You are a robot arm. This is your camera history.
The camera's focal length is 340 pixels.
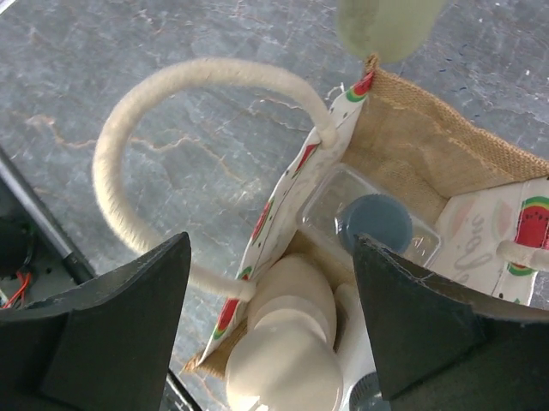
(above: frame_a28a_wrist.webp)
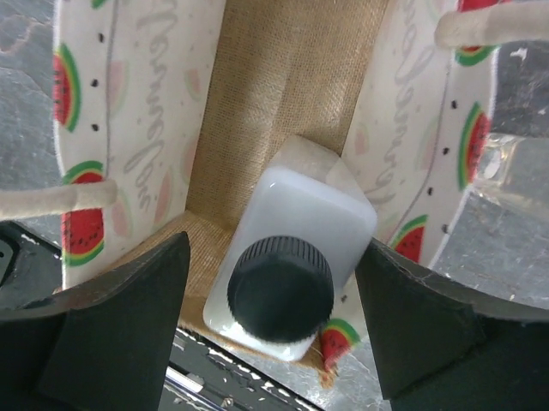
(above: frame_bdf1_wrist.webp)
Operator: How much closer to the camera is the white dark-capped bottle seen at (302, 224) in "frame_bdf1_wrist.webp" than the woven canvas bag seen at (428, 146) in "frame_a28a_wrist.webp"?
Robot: 0.132 m
